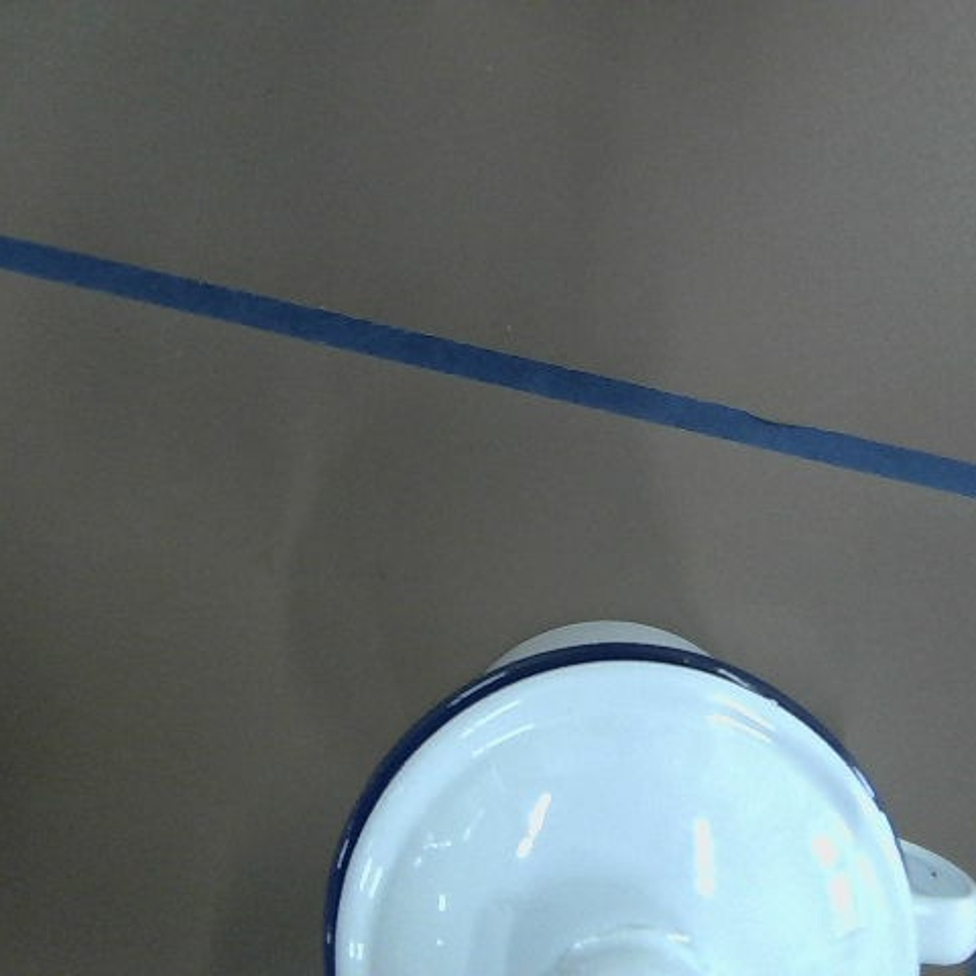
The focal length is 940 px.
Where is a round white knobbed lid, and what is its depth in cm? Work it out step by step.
Position in the image: (617, 818)
Endpoints: (354, 817), (885, 817)
Size in the image = 885 - 354 = 531 px
Physical size ≈ 9.8 cm
Depth = focal length × physical size / size in the image = 940 × 9.8 / 531 = 17.3 cm
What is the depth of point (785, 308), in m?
0.280
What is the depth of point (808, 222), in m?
0.280
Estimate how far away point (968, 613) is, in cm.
27.8
